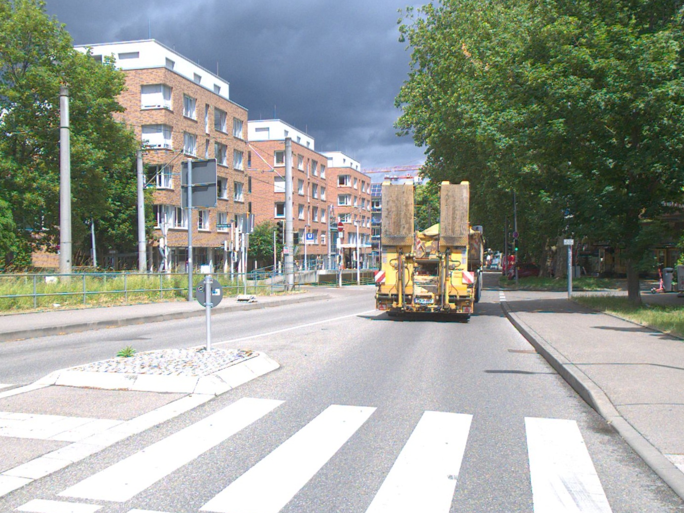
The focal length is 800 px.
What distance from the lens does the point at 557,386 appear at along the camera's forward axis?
10306 mm

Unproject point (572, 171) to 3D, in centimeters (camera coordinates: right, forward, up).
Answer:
(673, 2358, 236)

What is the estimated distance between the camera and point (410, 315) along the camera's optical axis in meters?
23.5

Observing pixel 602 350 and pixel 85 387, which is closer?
pixel 85 387

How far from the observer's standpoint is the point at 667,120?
65.2ft

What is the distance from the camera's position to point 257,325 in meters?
19.1

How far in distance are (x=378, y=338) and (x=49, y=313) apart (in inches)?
347

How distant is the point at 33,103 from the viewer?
3520 cm

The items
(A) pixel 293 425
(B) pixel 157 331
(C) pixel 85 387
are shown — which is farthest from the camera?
(B) pixel 157 331

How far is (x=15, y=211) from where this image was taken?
116ft

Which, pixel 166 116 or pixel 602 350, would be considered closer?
pixel 602 350

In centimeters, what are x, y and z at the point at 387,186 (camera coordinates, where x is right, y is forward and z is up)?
(116, 2057, 172)

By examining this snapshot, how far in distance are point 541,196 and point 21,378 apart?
1528 centimetres

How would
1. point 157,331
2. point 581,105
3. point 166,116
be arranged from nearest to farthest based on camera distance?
point 157,331 → point 581,105 → point 166,116

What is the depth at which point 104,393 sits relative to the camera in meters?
9.10

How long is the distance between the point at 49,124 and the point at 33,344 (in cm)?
2452

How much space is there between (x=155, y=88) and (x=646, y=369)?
51.7m

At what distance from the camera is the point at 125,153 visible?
43.5 m

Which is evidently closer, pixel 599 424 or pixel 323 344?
pixel 599 424

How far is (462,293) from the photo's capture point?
20417 mm

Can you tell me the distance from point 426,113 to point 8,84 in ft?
84.4

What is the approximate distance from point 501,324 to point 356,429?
13322 millimetres

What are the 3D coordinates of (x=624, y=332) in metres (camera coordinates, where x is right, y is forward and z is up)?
(5.60, 16.08, -1.43)
